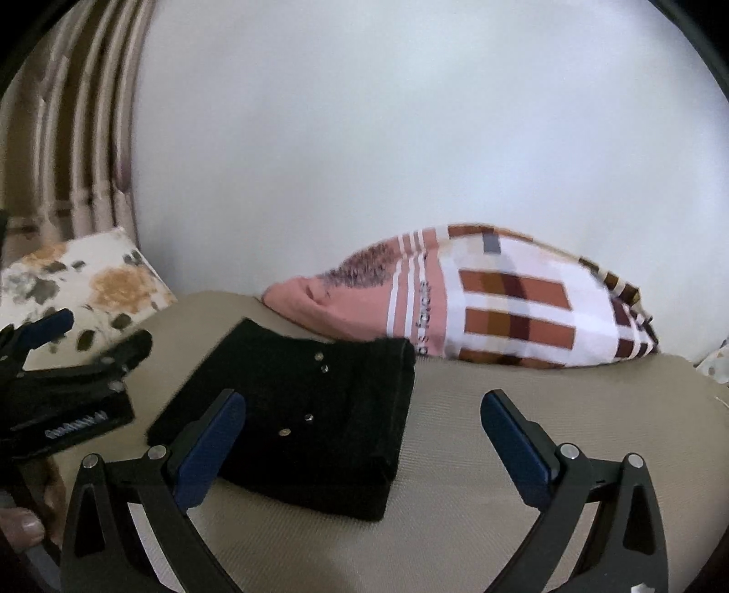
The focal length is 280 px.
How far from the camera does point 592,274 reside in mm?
384

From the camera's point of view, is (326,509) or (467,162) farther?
(467,162)

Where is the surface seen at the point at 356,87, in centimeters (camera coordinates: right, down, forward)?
(-1.7, -43.4, 42.1)

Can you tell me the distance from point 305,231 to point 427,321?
0.373m

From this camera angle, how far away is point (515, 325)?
317 mm

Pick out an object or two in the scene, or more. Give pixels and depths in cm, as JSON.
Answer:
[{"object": "patterned pillow", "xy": [501, 300], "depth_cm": 32.9}]

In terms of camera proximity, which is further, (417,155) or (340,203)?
(340,203)

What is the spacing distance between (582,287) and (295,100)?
65.0 centimetres

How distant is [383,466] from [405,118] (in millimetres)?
535

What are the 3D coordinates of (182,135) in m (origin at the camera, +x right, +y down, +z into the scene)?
(-0.524, -0.498, 0.556)

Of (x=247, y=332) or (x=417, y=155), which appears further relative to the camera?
(x=417, y=155)

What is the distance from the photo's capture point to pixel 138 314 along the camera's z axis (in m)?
0.448

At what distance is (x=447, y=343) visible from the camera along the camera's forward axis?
341mm

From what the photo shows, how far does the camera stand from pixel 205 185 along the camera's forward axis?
1.994ft

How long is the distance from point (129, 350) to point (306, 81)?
593 mm

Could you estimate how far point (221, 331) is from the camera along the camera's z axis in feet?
1.431

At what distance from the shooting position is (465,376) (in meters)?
0.327

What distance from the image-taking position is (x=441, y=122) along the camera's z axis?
413 mm
